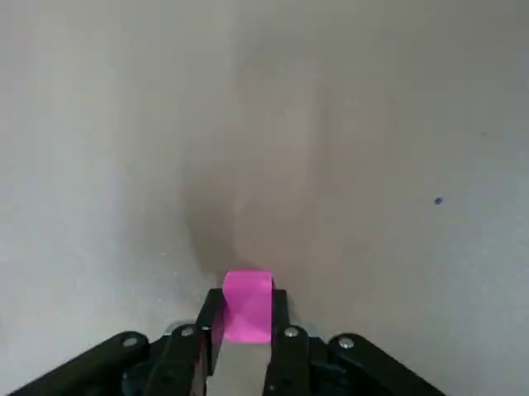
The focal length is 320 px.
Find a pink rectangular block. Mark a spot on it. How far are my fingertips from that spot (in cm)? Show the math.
Where the fingertips would meet: at (248, 306), depth ≈ 15.6 cm
Pink rectangular block: at (246, 289), depth ≈ 14.6 cm
Ahead = object depth − fingertip depth = 14.6 − 15.6 = -1.0 cm
Right of the fingertips ≈ -0.1 cm
Down from the fingertips ≈ -1.1 cm
Total distance = √(ahead² + right² + down²) = √((-1.0)² + (-0.1)² + (-1.1)²) = 1.5 cm
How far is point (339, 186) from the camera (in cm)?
15.2
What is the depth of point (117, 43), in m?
0.14
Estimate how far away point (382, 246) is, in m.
0.16
